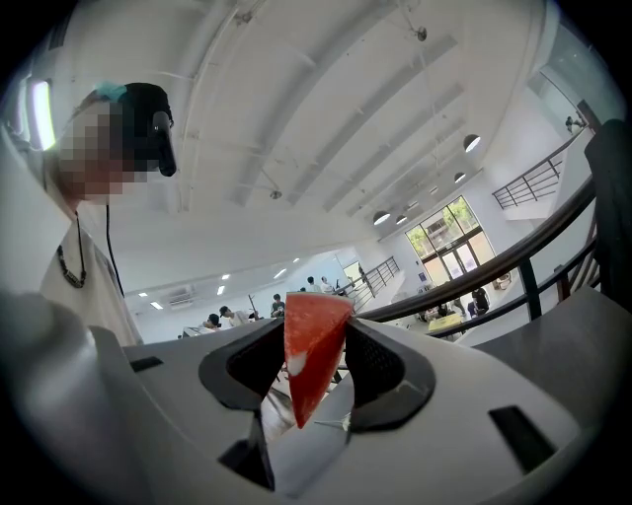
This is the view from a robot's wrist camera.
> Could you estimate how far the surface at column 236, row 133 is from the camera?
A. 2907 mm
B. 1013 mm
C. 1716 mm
C
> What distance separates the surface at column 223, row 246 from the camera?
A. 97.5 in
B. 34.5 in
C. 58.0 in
A
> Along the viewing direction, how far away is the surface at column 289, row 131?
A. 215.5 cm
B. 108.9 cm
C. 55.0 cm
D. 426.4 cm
A
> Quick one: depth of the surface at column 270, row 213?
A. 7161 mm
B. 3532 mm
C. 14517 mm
B
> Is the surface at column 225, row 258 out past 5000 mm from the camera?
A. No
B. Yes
A
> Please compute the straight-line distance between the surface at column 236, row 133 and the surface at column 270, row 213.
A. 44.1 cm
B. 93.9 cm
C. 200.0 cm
C
